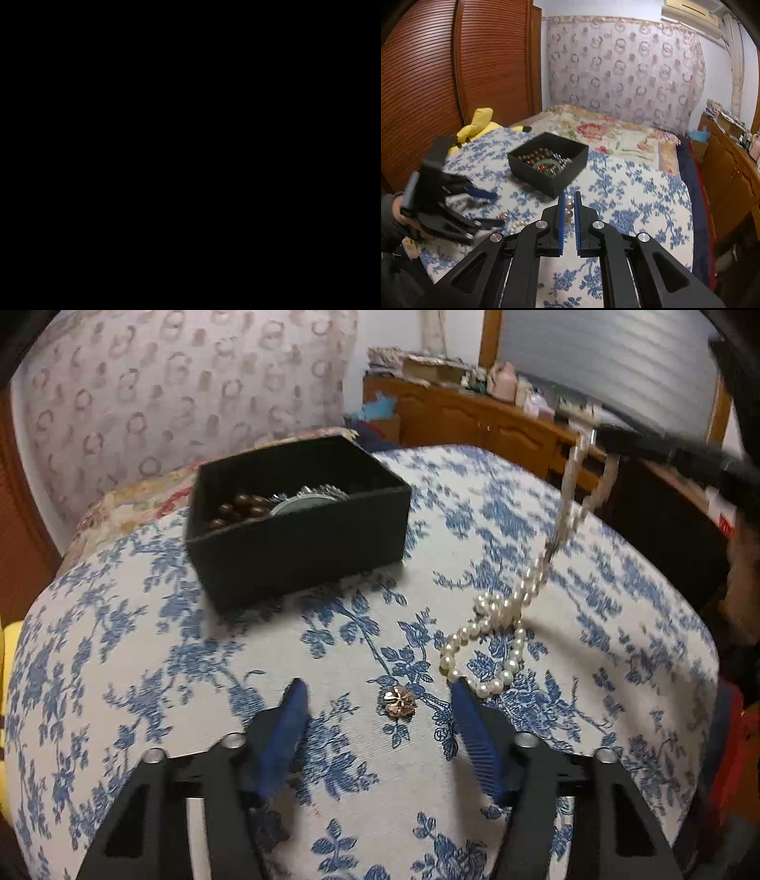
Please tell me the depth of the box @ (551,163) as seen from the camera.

0.324 meters from the camera.

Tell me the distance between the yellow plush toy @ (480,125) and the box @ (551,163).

They're about 0.562 meters apart.

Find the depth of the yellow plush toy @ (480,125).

The depth is 0.647 meters.

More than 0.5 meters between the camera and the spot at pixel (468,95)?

Yes.

